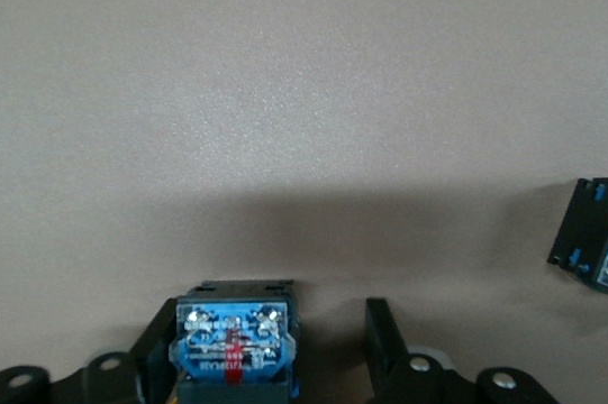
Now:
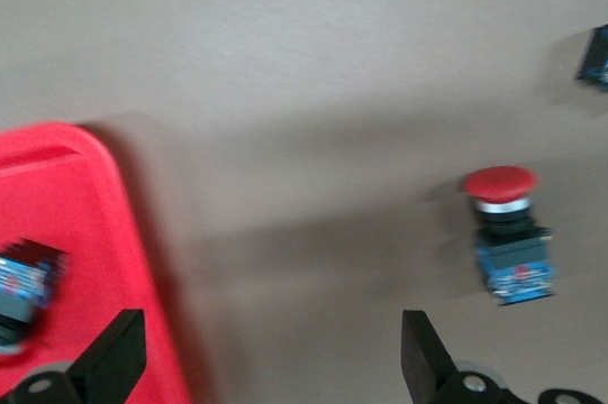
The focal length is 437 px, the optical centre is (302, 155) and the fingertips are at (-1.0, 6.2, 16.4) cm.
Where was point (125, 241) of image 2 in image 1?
out of view
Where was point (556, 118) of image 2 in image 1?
[517, 326]
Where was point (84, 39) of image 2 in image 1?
out of view
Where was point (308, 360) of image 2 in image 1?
out of view
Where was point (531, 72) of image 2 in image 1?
[473, 242]
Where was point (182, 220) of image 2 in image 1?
out of view
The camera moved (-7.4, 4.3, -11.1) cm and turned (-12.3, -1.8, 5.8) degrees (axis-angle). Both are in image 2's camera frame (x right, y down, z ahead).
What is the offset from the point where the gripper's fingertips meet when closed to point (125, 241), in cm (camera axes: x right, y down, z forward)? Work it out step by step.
Match in image 1: out of view, so can't triangulate
Depth by eye ≈ 27.9 cm
Right of the camera = (x - centre x) × depth / focal length = (125 - 302) × 27.9 / 437 = -11.3 cm
Down from the camera = (y - centre y) × depth / focal length = (241 - 155) × 27.9 / 437 = 5.5 cm
Offset = (right, down, depth) - fingertips = (-11.3, 5.5, 27.9) - (-1.0, 6.2, 16.4) = (-10.3, -0.7, 11.5) cm
Is that point where the fingertips would close? no
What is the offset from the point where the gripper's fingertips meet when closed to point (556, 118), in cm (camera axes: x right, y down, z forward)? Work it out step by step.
Match in image 1: (517, 326)
Lens distortion: small
With the camera's turn undone = (517, 326) rotated by (12.3, 1.8, -5.8) degrees = (533, 205)
Disparity in y = 205 - 118 = 87 px
Pixels from centre = 205 - 155 = 50 px
Depth = (focal length × move down - pixels from centre × move ahead) / disparity = (437 × 4.3 - 50 × (-11.1)) / 87 = (1879.1 - (-555)) / 87 = 2434.1 / 87 = 28.0 cm
Right of the camera ≈ 16.5 cm
Down from the camera ≈ -2.4 cm
Offset = (right, down, depth) - fingertips = (16.5, -2.4, 28.0) - (-1.0, 6.2, 16.4) = (17.5, -8.6, 11.6) cm
Is that point where the fingertips would close? no
